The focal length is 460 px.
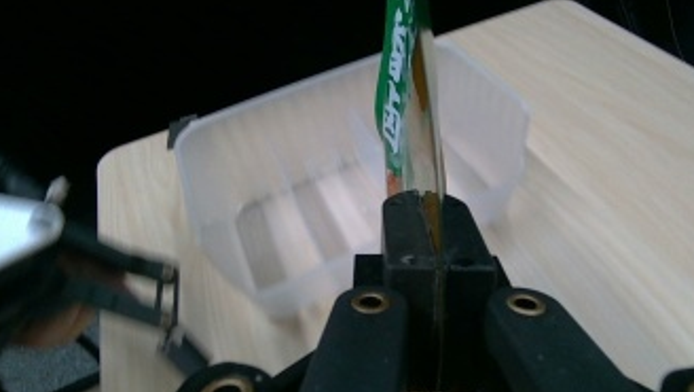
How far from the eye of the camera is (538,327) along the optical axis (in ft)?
0.209

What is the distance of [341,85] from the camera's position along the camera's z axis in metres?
0.381

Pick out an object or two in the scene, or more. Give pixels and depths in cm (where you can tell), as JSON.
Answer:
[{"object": "bin", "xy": [350, 187], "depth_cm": 41.5}, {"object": "bag", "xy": [407, 85]}]

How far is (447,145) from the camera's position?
0.431m

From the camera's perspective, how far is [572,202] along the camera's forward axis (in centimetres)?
36.4

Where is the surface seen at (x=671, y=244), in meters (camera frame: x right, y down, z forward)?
(0.239, 0.036, 0.322)

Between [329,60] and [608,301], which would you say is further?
[329,60]

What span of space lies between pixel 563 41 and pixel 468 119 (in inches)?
8.85

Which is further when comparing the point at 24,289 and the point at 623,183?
the point at 623,183

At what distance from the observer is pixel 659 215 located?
0.341 metres

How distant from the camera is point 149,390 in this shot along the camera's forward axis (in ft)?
1.043

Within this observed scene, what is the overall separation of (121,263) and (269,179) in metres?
0.199

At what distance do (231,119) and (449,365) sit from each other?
0.316m

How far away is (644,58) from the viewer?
47.3 centimetres

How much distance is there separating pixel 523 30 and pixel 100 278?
52.0cm

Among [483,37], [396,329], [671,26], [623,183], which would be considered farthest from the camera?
[671,26]

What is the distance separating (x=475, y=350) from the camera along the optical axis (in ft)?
0.254

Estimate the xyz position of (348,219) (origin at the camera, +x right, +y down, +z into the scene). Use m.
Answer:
(0.001, 0.020, 0.391)
